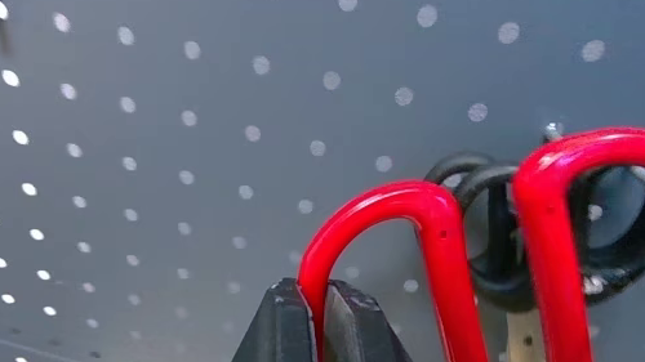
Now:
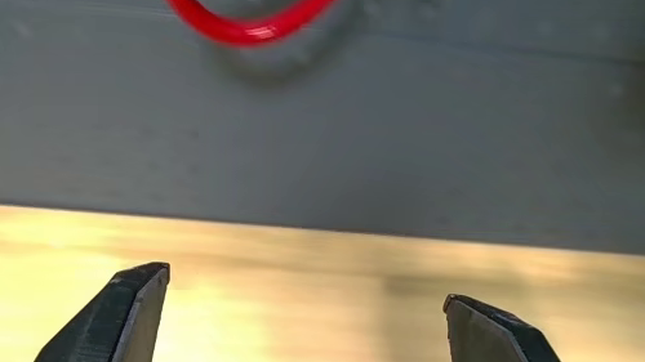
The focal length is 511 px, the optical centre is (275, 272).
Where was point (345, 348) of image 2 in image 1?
out of view
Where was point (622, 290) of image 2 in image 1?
out of view
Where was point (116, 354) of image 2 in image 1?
on the gripper
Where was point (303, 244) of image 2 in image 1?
out of view
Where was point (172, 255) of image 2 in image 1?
out of view
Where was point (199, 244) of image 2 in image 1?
out of view
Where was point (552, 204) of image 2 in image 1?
out of view
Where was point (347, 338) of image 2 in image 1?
out of view
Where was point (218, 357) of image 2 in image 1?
out of view
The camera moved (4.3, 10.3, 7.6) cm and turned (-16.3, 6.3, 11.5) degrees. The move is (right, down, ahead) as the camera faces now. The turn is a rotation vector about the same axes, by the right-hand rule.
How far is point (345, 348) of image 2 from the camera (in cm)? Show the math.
Match in image 1: out of view, so can't triangulate
Depth by eye: about 26.3 cm
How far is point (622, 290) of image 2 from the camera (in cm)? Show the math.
Match in image 1: out of view, so can't triangulate
Depth by eye: about 28.6 cm
